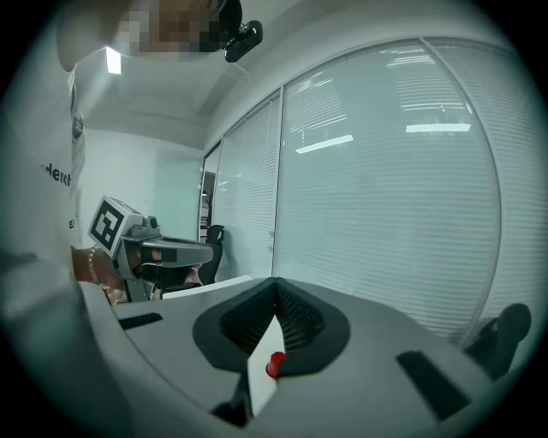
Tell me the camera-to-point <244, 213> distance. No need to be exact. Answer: Around 1.06 meters
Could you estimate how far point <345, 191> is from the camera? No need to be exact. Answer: Around 0.53 meters
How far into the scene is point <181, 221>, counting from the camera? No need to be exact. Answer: Around 2.03 meters
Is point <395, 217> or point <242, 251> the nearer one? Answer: Point <395, 217>
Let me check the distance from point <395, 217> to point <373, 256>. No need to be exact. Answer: Around 0.17 meters
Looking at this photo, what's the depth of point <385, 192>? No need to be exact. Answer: Around 0.40 meters
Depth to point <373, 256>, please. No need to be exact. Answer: Around 0.43 meters
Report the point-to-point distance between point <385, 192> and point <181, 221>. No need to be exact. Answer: Around 2.65 meters
